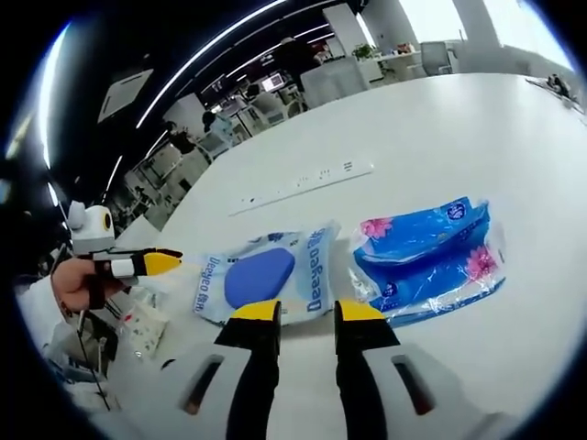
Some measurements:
**Question:** which one closer to camera, point 324,258 or point 446,104?
**Answer:** Point 324,258.

**Question:** which one closer to camera, point 448,276 or point 267,72?
**Answer:** Point 448,276.

**Question:** which one closer to camera, point 337,263 or point 175,111?
**Answer:** Point 337,263.

**Question:** Guess how far point 233,219 is from the lens.
**Answer:** 0.367m.

**Question:** What is the distance between point 337,263 and point 324,258, measured point to point?
**Answer:** 0.012m.

**Question:** How distant is point 446,104 from point 448,276?
**Answer:** 0.450m.

**Question:** Find the distance between point 267,72 and point 233,219.
**Answer:** 3.212m.

